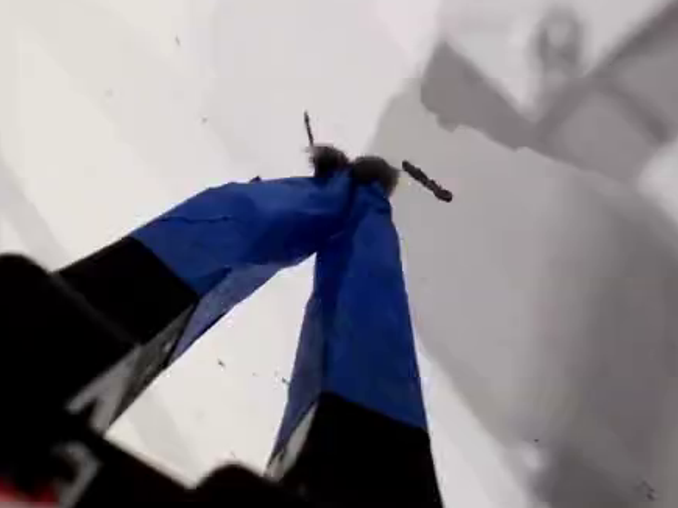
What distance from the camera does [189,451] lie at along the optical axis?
0.30m

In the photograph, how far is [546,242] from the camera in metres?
0.16

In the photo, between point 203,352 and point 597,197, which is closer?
point 597,197

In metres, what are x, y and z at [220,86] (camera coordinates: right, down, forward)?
(-0.037, -0.052, 0.235)

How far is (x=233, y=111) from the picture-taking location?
23.3 cm

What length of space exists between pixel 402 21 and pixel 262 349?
4.67 inches

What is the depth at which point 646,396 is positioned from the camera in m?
0.16

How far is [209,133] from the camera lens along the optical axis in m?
0.24

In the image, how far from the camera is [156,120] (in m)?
0.27

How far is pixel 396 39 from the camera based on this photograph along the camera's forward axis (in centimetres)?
18.1

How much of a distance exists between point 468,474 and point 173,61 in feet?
0.52

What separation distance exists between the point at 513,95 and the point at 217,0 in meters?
0.11

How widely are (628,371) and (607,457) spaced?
0.069 feet

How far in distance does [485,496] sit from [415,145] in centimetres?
8.9

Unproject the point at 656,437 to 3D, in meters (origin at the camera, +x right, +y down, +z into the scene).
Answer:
(0.064, 0.037, 0.157)

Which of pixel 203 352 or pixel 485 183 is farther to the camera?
pixel 203 352

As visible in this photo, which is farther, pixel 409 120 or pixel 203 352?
pixel 203 352

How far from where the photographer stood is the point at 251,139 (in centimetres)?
23.0

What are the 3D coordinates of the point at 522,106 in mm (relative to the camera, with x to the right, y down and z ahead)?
(39, -31, 160)

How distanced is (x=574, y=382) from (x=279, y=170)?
0.10 meters

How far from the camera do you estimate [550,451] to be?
0.577ft
